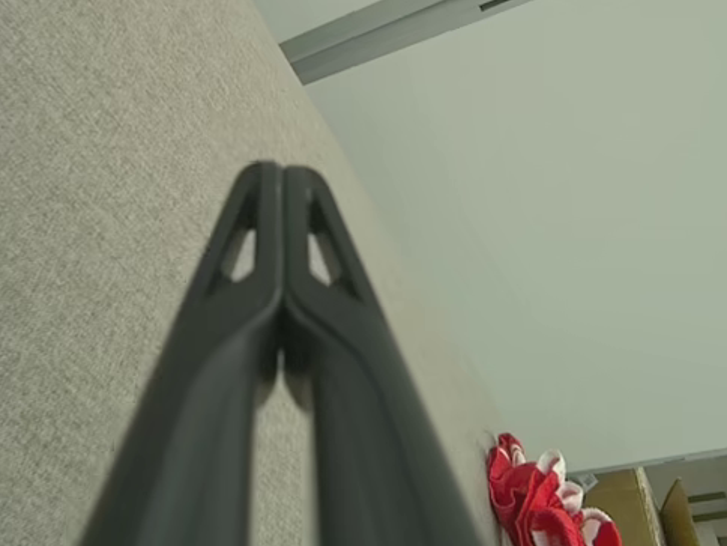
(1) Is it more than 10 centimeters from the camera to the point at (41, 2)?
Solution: Yes
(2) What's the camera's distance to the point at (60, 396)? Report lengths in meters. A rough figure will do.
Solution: ~0.19 meters
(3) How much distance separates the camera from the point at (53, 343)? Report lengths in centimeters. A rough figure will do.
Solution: ~19 centimeters
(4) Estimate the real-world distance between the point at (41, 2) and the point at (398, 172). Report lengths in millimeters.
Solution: ~674 millimeters
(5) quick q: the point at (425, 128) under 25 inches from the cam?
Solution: No
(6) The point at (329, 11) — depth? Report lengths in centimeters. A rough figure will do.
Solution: ~73 centimeters
